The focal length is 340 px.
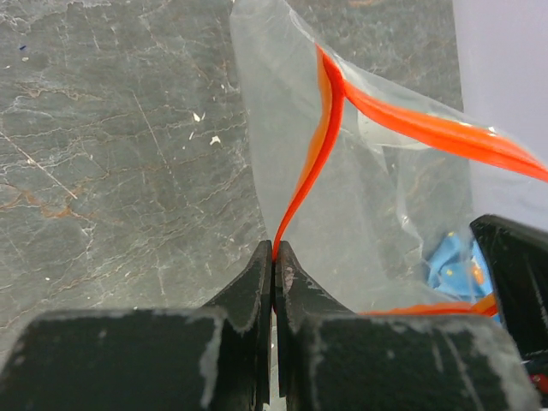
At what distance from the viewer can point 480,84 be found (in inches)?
23.65

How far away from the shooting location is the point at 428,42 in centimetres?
53.8

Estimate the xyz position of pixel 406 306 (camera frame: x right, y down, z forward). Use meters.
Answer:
(0.175, 0.141, 0.459)

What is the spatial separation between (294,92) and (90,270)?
0.261m

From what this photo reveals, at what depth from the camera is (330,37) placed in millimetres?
399

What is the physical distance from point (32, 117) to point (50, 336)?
0.248 m

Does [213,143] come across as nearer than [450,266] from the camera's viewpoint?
Yes

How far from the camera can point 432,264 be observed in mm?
497

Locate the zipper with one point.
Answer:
(313, 163)

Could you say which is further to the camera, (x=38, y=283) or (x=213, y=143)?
(x=213, y=143)

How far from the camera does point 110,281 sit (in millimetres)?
244

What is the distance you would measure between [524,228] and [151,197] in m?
0.252

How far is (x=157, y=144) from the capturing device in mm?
271

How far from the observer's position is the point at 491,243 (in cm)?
19.4

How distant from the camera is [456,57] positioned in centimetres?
59.3

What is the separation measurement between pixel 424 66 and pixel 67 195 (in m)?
0.525

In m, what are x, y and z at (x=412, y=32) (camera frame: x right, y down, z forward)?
(0.205, -0.267, 0.511)

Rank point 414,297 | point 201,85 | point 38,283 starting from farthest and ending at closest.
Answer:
point 414,297, point 201,85, point 38,283
